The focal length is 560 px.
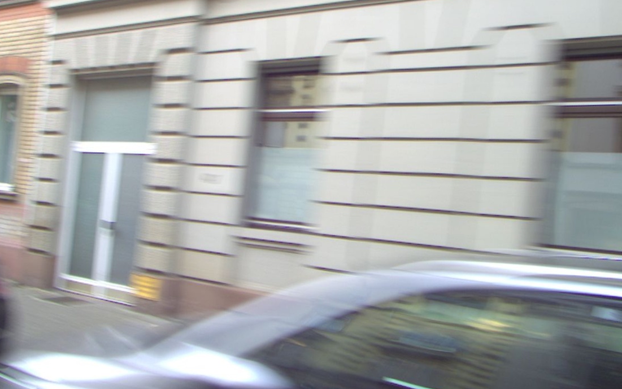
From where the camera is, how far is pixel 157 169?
25.1ft

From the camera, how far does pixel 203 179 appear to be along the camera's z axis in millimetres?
7489

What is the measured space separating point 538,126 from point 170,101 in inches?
183

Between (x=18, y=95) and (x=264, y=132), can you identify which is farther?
(x=18, y=95)

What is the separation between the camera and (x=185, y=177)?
7.62 m

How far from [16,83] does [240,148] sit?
5010mm

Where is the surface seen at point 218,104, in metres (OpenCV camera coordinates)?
(-1.25, -1.15, 7.50)

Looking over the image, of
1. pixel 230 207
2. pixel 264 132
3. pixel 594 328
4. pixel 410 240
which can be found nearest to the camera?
pixel 594 328

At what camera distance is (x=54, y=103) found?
28.9ft

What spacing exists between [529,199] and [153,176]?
15.6 feet

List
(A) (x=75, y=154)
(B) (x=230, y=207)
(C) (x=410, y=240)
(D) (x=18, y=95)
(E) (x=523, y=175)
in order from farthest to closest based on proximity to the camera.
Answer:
(D) (x=18, y=95), (A) (x=75, y=154), (B) (x=230, y=207), (C) (x=410, y=240), (E) (x=523, y=175)

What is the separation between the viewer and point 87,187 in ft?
28.7

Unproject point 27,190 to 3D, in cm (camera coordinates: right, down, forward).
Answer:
(-483, -7, 917)

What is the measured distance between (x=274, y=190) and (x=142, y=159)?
221cm

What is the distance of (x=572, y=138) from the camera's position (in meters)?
6.25

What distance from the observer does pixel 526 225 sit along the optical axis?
567 centimetres

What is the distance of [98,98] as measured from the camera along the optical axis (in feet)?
28.8

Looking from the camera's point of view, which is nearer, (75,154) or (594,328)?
(594,328)

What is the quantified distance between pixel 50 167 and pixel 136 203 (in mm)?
1731

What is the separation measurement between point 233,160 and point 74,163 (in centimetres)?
320

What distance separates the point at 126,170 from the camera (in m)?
8.29

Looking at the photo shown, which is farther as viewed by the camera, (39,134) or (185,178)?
(39,134)

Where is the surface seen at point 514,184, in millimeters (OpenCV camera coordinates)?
(2013, -80, 5768)
